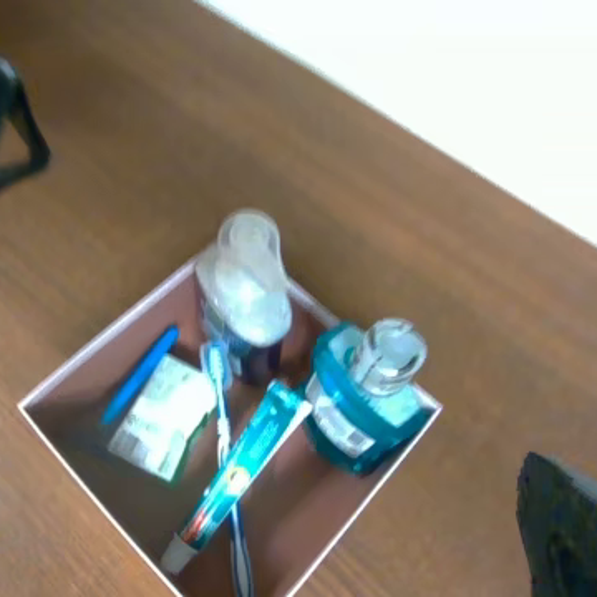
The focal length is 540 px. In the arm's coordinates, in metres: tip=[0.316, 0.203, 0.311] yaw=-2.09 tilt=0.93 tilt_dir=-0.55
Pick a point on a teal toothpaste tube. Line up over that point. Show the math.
Teal toothpaste tube: at (284, 408)
Going straight down, the gripper lands at: (200, 564)
Error right in the image ~ 0.056 m
Error up in the image ~ 0.098 m
Image right, in the arm's axes = (cos(yaw), sin(yaw)) = (cos(-2.09), sin(-2.09)) = (-0.496, -0.868)
Image up, in the arm's axes = (-sin(yaw), cos(yaw)) = (0.868, -0.496)
Move = error right * image right + error up * image up = 0.056 * (-0.496, -0.868) + 0.098 * (0.868, -0.496) = (0.057, -0.097) m
New position = tip + move = (0.316, 0.203) + (0.057, -0.097) = (0.373, 0.106) m
Length of the move = sqrt(0.057**2 + (-0.097)**2) = 0.113 m
Lined up before the move (within 0.02 m)? 0.113 >= 0.02, so no
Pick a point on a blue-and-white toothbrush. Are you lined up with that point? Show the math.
Blue-and-white toothbrush: at (214, 349)
Going straight down, the gripper lands at: (200, 564)
Error right in the image ~ 0.005 m
Error up in the image ~ 0.144 m
Image right, in the arm's axes = (cos(yaw), sin(yaw)) = (cos(-2.09), sin(-2.09)) = (-0.496, -0.868)
Image up, in the arm's axes = (-sin(yaw), cos(yaw)) = (0.868, -0.496)
Move = error right * image right + error up * image up = 0.005 * (-0.496, -0.868) + 0.144 * (0.868, -0.496) = (0.123, -0.076) m
New position = tip + move = (0.316, 0.203) + (0.123, -0.076) = (0.439, 0.127) m
Length of the move = sqrt(0.123**2 + (-0.076)**2) = 0.145 m
Lined up (within 0.02 m)? 0.145 >= 0.02, so no
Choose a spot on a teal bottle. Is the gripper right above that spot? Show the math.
Teal bottle: at (368, 412)
Going straight down, the gripper lands at: (200, 564)
Error right in the image ~ 0.093 m
Error up in the image ~ 0.075 m
Image right, in the arm's axes = (cos(yaw), sin(yaw)) = (cos(-2.09), sin(-2.09)) = (-0.496, -0.868)
Image up, in the arm's axes = (-sin(yaw), cos(yaw)) = (0.868, -0.496)
Move = error right * image right + error up * image up = 0.093 * (-0.496, -0.868) + 0.075 * (0.868, -0.496) = (0.019, -0.118) m
New position = tip + move = (0.316, 0.203) + (0.019, -0.118) = (0.335, 0.085) m
Length of the move = sqrt(0.019**2 + (-0.118)**2) = 0.120 m
Lined up (within 0.02 m)? 0.120 >= 0.02, so no
